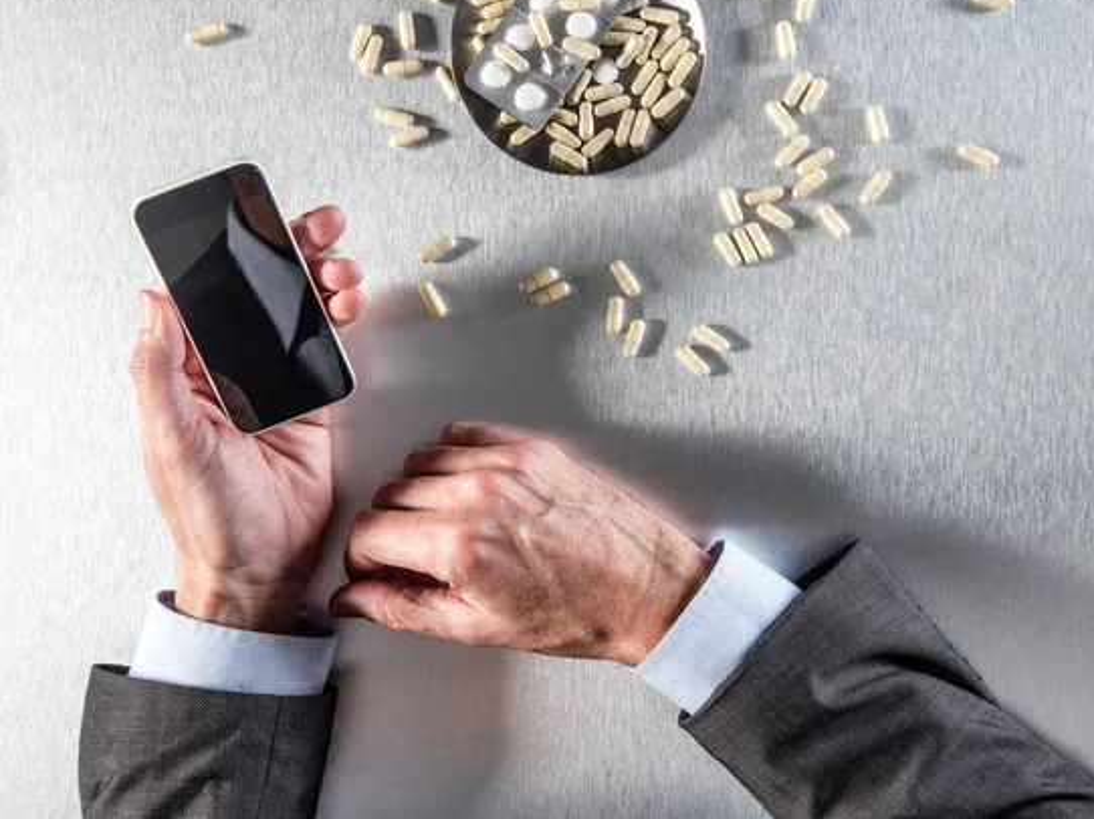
What's the camera depth reading for pixel x=598, y=245?
A. 975 mm B. 639 mm C. 419 mm D. 274 mm
Answer: A.
Checking: how far is the smartphone from my camera right now?
A. 909 mm B. 1928 mm
Answer: A.
Give me the range from the camera to pixel x=192, y=105.
A. 974 mm B. 630 mm
Answer: A.
How far do you reckon the white shirt cuff at pixel x=231, y=654 is from the smartphone at pixel x=245, y=297?
A. 183 mm B. 98 mm
Answer: A.
The white shirt cuff at pixel x=231, y=654 is how far from the camera?
A. 1957 mm B. 4088 mm C. 936 mm
Answer: C.
Tell me the distance from the viewpoint to pixel x=838, y=579.
A. 647 mm B. 944 mm
Answer: B.
I'd like the distance from the camera to pixel x=596, y=65.
A. 954 mm B. 298 mm C. 533 mm
Answer: A.
Measure the straight-line distance from pixel x=596, y=65 to pixel x=838, y=579.
A. 101 mm B. 60 mm C. 172 mm D. 292 mm
Answer: D.
